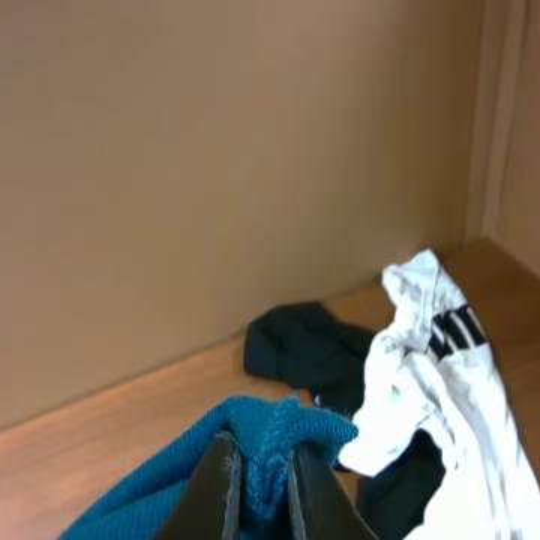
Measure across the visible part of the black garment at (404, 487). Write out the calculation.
Real span ≈ 6.5 cm
Edge pixels: (387, 466), (424, 510)
Apparent span = √((424 - 387)² + (510 - 466)²) = 57 px
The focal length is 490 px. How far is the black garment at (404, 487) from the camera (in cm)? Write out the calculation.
Depth = focal length × real span / apparent span = 490 × 6.5 / 57 = 55.9 cm
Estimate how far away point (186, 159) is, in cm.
63.2
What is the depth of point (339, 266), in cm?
83.0
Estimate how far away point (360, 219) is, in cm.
78.3
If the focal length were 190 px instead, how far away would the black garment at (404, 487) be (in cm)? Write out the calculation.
Depth = focal length × real span / apparent span = 190 × 6.5 / 57 = 21.7 cm
